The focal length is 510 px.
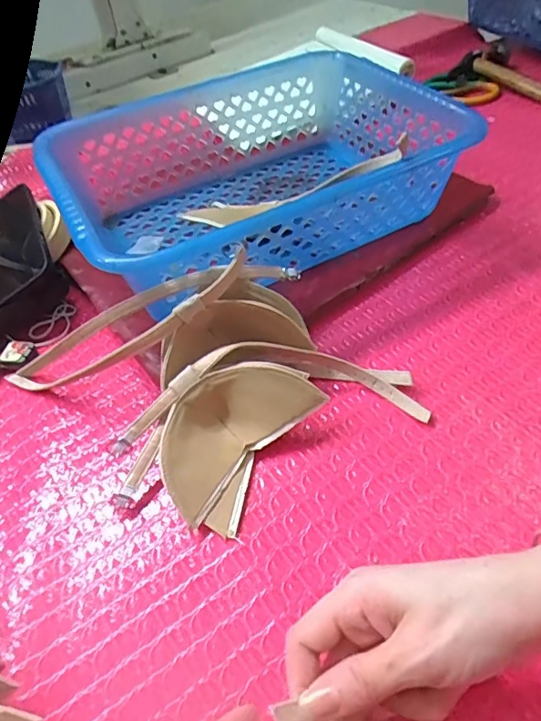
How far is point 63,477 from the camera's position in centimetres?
36.5

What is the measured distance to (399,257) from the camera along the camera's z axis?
1.659 feet

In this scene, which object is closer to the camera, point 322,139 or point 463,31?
point 322,139

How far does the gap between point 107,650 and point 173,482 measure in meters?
0.099

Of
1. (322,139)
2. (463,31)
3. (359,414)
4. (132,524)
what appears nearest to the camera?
(132,524)

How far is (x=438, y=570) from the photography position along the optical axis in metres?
0.214

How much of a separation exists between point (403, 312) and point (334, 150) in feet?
0.871

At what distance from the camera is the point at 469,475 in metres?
0.340

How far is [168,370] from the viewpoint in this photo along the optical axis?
14.18 inches

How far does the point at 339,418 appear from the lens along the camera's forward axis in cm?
37.9

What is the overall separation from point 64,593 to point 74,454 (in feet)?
0.332

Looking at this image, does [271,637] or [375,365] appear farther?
[375,365]

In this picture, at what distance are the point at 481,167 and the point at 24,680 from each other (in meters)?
0.629

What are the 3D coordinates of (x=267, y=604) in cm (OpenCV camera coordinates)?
(-0.2, 14.2, 29.5)

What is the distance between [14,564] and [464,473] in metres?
0.300

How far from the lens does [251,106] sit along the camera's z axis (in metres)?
0.577

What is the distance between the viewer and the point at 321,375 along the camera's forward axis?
15.99 inches

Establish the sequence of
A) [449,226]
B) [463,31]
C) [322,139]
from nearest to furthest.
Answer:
[449,226] → [322,139] → [463,31]

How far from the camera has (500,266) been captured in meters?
0.477

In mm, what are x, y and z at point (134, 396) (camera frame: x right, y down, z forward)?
(-110, 29, 411)

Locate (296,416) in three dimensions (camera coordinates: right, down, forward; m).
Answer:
(0.018, 0.039, 0.353)

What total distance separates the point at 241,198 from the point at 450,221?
22.1 cm

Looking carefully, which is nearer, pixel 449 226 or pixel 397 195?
pixel 397 195
